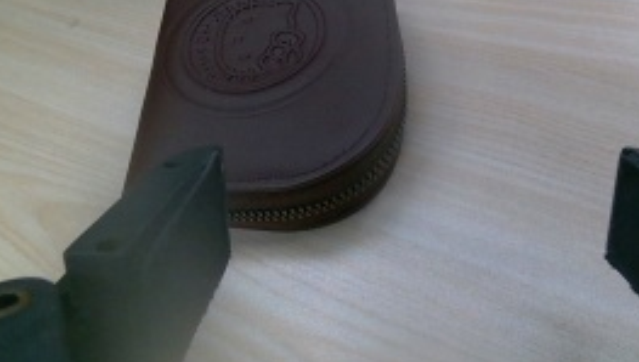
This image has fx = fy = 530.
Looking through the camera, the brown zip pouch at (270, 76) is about 16.5 centimetres away.
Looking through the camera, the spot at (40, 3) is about 26.6 centimetres away.
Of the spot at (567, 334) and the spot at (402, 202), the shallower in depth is the spot at (567, 334).
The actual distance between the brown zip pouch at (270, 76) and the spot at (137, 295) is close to 10.6 centimetres.
